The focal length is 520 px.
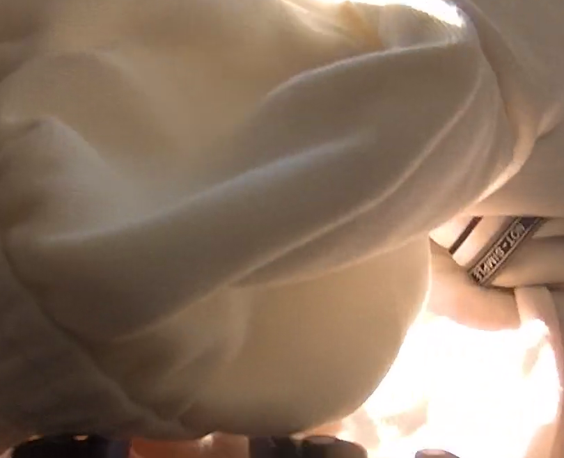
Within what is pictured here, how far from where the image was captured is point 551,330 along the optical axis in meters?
0.205

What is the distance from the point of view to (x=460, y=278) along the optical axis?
0.263 meters

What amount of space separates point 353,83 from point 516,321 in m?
0.173

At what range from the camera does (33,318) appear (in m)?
0.073

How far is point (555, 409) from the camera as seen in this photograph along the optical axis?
0.160 meters

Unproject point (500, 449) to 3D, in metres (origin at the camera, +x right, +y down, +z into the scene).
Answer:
(0.076, 0.070, 0.152)

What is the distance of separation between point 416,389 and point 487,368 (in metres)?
0.031

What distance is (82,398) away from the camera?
7.7cm

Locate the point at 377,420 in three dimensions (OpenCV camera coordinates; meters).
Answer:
(0.037, 0.068, 0.178)

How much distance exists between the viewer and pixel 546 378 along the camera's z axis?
175mm

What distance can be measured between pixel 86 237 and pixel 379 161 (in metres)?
0.051

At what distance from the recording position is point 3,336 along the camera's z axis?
0.073 metres

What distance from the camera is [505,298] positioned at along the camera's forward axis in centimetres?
24.6

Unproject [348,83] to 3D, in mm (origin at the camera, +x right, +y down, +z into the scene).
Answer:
(13, -28, 97)

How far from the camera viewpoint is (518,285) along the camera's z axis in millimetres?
251
